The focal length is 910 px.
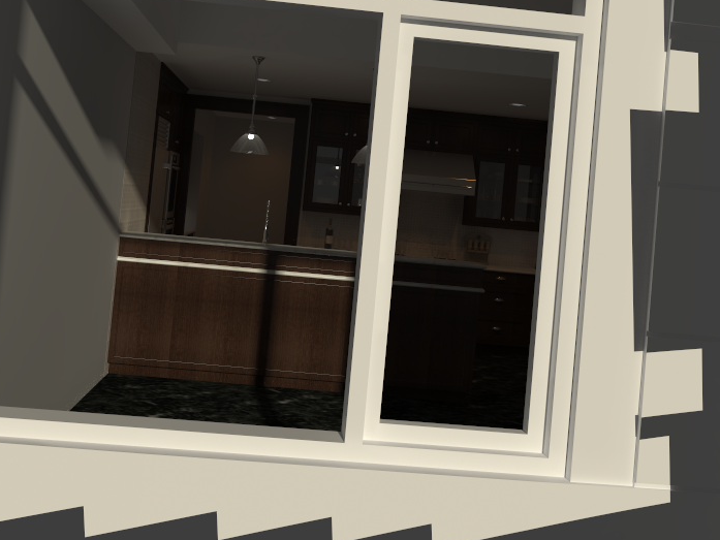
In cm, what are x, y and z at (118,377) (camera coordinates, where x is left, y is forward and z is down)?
(184, 702, 81)

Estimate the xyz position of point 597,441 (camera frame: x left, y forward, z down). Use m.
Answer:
(-0.84, 3.35, 0.60)

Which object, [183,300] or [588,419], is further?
[183,300]

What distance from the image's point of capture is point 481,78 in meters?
7.38

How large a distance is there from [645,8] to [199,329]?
4.68 m

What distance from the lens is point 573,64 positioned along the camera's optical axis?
132 inches

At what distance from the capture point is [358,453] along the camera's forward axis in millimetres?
3321

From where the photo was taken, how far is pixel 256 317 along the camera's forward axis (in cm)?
712

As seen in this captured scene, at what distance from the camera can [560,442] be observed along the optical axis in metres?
3.39

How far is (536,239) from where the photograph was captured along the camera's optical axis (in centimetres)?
1060

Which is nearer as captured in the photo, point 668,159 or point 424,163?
point 668,159

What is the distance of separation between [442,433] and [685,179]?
1.26 m

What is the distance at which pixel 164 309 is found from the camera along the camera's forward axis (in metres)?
7.06

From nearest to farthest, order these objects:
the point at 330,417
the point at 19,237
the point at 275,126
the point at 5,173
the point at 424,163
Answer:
the point at 5,173, the point at 19,237, the point at 330,417, the point at 424,163, the point at 275,126

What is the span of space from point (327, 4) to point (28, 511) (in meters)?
2.02

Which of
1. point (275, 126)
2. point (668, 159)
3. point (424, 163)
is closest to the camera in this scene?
point (668, 159)

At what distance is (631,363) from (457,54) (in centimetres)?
416

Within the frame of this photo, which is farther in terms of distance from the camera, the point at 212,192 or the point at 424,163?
the point at 212,192

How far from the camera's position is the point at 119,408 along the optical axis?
610 centimetres

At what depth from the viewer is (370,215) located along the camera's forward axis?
10.7ft

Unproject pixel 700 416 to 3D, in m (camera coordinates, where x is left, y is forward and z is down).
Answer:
(-1.21, 3.36, 0.51)

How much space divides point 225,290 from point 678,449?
433cm

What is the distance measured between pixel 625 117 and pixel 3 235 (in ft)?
8.94
